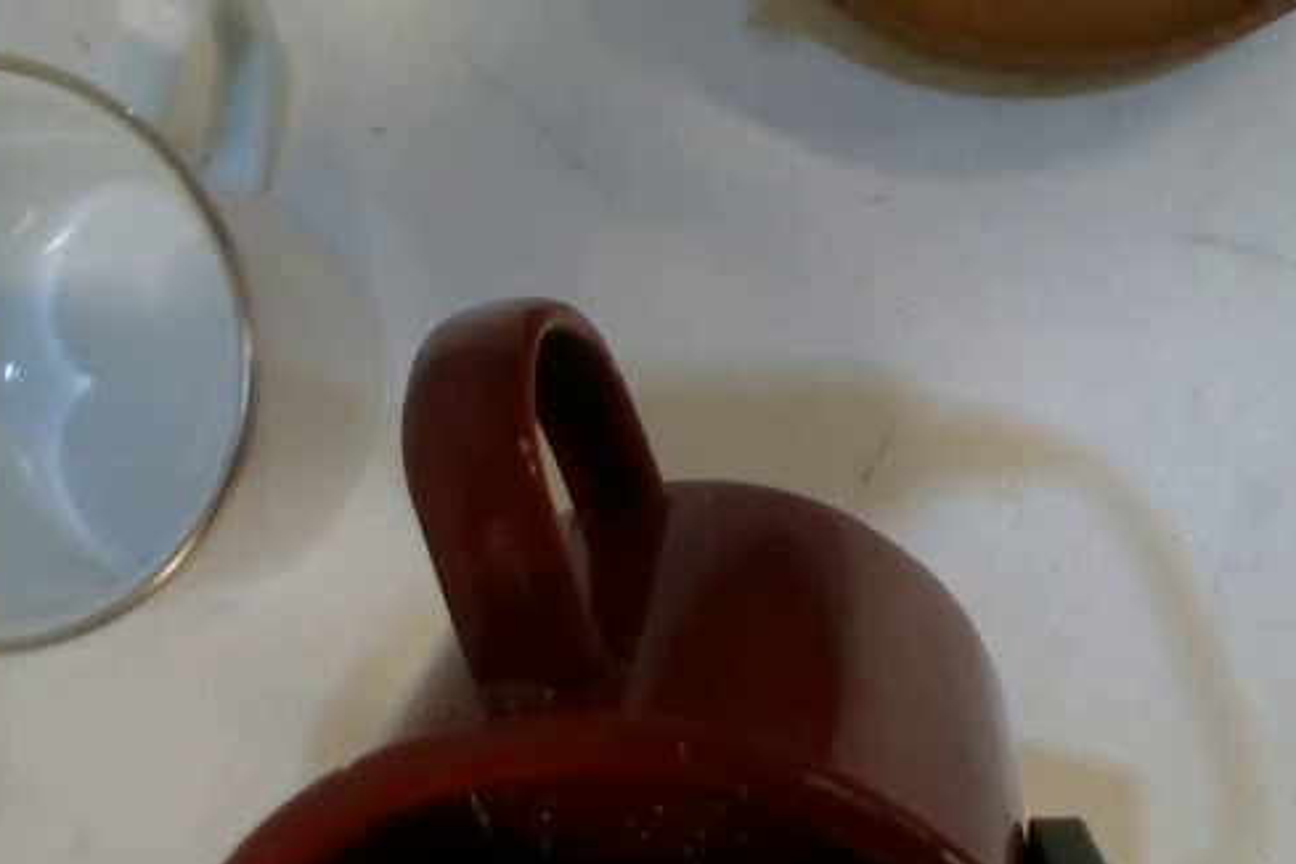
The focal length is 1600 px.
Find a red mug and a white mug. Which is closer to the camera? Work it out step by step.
Red mug: at (754, 769), depth: about 12.3 cm
White mug: at (41, 343), depth: about 31.7 cm
Depths: 12.3 < 31.7
Closer: red mug
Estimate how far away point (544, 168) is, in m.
0.307
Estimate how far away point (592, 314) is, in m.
0.309
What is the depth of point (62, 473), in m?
0.320
